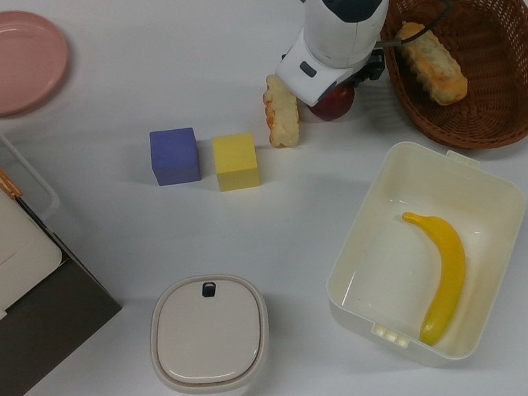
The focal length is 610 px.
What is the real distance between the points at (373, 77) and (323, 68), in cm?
18.2
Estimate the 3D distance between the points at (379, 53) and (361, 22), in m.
0.24
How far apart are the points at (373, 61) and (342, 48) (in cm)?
19.3
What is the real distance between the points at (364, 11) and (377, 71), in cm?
26.6
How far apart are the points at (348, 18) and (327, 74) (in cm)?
13.3
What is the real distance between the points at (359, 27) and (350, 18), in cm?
1.5
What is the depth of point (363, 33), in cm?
62.2
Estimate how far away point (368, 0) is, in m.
0.59
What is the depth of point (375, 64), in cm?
84.2
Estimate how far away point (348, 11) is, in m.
0.59
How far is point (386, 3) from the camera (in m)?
0.61
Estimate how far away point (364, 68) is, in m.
0.89
